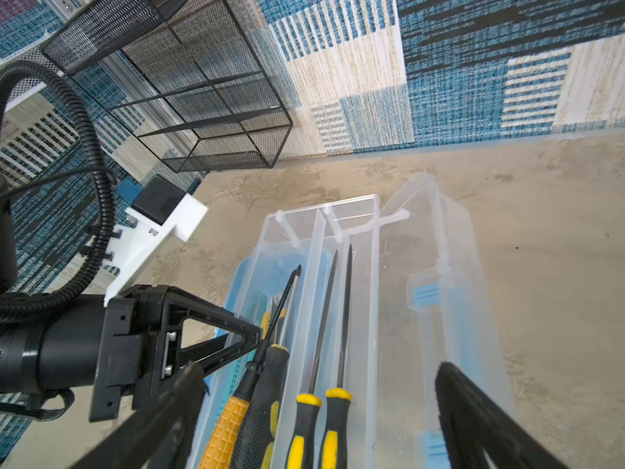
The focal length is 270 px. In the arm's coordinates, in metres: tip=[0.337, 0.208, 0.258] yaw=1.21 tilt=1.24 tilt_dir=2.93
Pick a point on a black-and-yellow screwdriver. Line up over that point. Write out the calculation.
Black-and-yellow screwdriver: pixel (300, 455)
Going straight down, the gripper lands at: (410, 449)
Gap right in the image ≈ -0.048 m
Gap up in the image ≈ -0.012 m
Image right, in the arm's axes = (cos(yaw), sin(yaw)) = (cos(1.21), sin(1.21)) = (0.353, 0.936)
Image up, in the arm's axes = (-sin(yaw), cos(yaw)) = (-0.936, 0.353)
Move = gap right × image right + gap up × image up = -0.048 × (0.353, 0.936) + (-0.012) × (-0.936, 0.353) = (-0.006, -0.049) m
Target = tip + move = (0.337, 0.208) + (-0.006, -0.049) = (0.331, 0.159) m
Distance to move = √((-0.006)² + (-0.049)²) = 0.049 m
Already lined up (within 0.02 m)? 0.049 ≥ 0.02, so no
